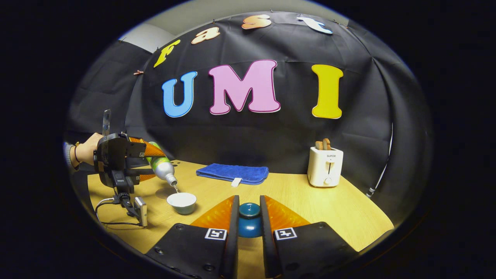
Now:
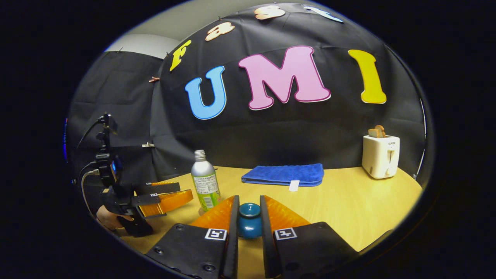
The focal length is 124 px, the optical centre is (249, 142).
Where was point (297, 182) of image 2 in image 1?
[239, 179]
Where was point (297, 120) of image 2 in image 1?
[248, 127]
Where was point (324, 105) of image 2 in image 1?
[273, 116]
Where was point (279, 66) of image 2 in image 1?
[241, 78]
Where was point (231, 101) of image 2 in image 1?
[197, 104]
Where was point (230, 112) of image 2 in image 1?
[194, 114]
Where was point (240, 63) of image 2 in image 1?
[210, 71]
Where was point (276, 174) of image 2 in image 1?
[225, 171]
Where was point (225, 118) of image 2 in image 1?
[190, 118]
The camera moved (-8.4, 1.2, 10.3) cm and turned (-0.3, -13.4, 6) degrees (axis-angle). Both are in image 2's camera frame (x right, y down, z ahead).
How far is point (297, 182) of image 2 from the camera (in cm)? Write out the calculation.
In image 1: (239, 179)
Lens distortion: too large to triangulate
Estimated depth ~ 43.8 cm
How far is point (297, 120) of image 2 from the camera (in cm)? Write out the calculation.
In image 1: (248, 127)
Lens distortion: too large to triangulate
Estimated depth ~ 52.3 cm
